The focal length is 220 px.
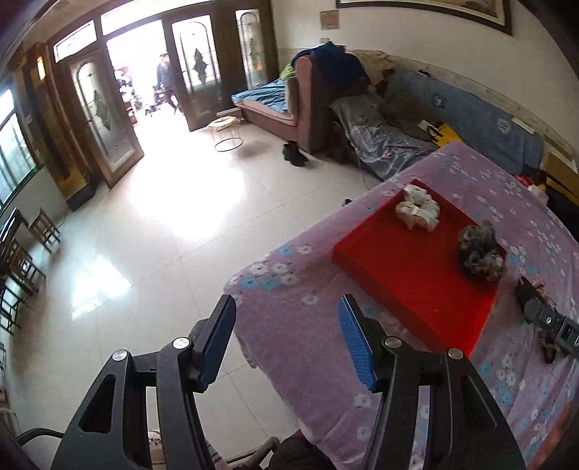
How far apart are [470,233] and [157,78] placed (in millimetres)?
5131

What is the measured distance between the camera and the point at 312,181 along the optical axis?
1.687m

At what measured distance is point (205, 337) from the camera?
0.078 meters

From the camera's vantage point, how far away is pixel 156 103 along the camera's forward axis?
348.5 centimetres

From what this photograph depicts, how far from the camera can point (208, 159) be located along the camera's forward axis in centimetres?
212.2

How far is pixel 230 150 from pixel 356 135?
1363mm

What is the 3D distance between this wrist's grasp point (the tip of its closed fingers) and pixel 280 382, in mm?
146

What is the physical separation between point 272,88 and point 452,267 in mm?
3023

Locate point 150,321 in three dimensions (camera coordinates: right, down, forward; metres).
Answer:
(-0.788, 0.459, 1.036)

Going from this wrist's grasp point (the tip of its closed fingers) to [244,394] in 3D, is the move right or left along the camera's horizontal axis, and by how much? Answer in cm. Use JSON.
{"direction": "left", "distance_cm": 18.8}

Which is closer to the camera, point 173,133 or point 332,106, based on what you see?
point 332,106

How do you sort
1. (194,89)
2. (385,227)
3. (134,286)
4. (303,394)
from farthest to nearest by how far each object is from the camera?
(194,89) → (134,286) → (385,227) → (303,394)

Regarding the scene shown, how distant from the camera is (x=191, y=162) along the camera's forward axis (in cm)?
214.3

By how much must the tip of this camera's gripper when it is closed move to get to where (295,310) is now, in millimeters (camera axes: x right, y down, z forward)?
(10, 50, 133)

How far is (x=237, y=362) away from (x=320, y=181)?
1.377 m

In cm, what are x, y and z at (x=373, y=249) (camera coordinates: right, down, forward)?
(12.7, 1.2, 31.1)

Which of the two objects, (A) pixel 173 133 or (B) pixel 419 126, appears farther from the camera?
(A) pixel 173 133

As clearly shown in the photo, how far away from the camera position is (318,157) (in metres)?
1.911

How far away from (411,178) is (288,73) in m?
2.472

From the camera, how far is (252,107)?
7.202 ft

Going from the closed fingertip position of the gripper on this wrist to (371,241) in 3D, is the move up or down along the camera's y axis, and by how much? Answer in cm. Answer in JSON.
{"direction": "up", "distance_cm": 3.5}

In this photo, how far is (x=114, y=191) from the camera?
201.9cm

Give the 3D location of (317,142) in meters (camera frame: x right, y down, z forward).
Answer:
(0.264, -0.880, 1.825)

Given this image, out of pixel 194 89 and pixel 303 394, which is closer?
pixel 303 394

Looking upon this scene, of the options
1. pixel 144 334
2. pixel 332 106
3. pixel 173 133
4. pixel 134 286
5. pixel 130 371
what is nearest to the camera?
pixel 130 371

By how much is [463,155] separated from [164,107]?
5.124 metres

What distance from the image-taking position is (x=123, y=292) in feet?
3.810
